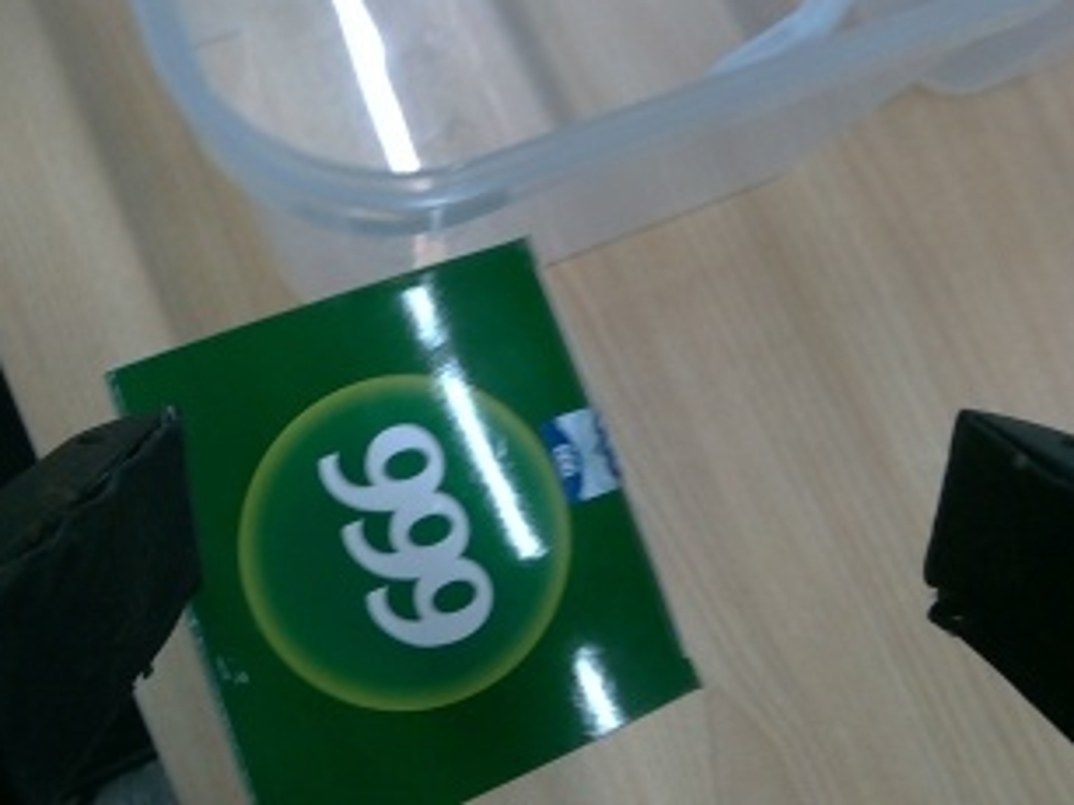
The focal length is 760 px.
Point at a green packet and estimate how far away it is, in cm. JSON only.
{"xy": [435, 628], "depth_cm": 12.3}
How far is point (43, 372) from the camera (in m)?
0.19
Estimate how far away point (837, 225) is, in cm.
23.9
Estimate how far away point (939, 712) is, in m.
0.22
